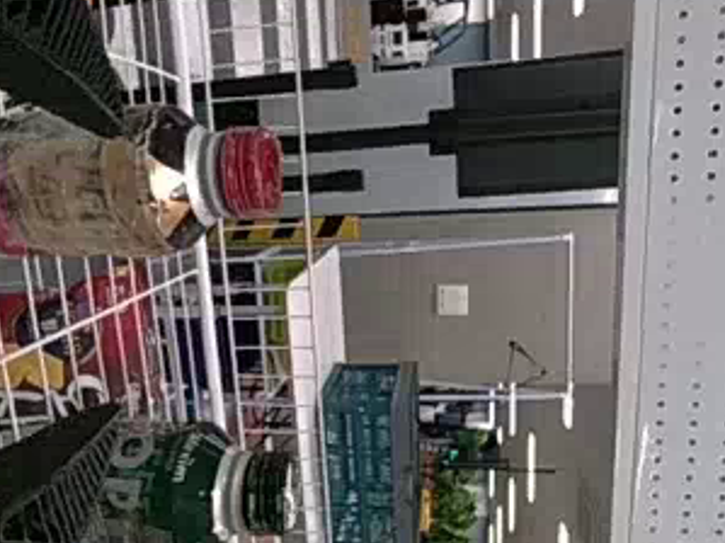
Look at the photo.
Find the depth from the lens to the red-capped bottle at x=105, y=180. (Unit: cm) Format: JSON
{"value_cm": 19.7}
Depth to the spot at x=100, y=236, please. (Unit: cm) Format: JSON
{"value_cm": 20.8}
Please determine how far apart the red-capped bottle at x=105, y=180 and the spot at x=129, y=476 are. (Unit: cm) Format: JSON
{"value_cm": 16.7}
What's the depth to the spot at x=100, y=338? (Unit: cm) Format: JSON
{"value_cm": 45.5}
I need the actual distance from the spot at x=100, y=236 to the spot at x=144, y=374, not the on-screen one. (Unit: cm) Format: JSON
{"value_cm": 31.4}
